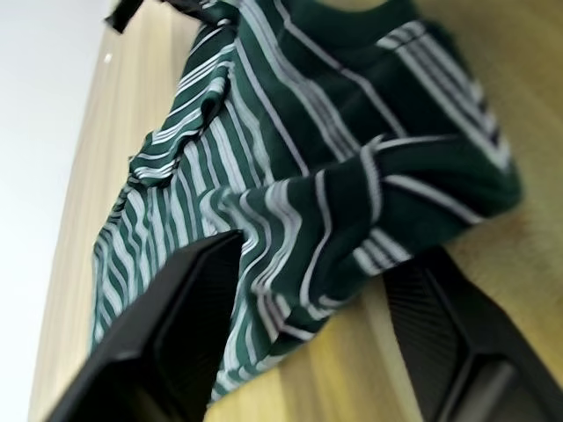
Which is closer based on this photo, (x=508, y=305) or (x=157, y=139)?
(x=508, y=305)

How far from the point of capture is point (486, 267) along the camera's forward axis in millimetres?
79

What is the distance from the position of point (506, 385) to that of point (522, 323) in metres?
0.034

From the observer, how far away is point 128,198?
249mm

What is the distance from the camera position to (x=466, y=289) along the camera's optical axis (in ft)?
0.205

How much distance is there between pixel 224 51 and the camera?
0.639 feet

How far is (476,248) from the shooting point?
0.082 meters

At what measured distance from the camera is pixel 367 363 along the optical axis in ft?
0.313

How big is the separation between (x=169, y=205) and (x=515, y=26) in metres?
0.222

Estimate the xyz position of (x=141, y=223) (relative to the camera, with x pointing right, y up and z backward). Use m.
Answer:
(-0.136, 0.002, -0.248)

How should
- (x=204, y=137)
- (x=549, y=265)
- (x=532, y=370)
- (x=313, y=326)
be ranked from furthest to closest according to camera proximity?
(x=204, y=137)
(x=313, y=326)
(x=549, y=265)
(x=532, y=370)

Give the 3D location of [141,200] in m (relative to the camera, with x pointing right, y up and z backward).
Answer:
(-0.124, 0.021, -0.226)

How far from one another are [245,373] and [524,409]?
0.101m

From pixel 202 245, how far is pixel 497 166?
8.7 cm

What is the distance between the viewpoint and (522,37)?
0.281 ft

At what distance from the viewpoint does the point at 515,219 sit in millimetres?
78

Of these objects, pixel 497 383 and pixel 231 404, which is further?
pixel 231 404

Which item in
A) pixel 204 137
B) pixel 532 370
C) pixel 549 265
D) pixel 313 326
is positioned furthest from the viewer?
pixel 204 137

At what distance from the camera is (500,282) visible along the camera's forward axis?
0.253 feet

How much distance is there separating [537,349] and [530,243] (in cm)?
2.8

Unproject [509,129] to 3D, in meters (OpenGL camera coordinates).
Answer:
(0.070, 0.030, -0.083)

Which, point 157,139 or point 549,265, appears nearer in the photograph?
point 549,265

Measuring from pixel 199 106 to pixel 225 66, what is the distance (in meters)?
0.034
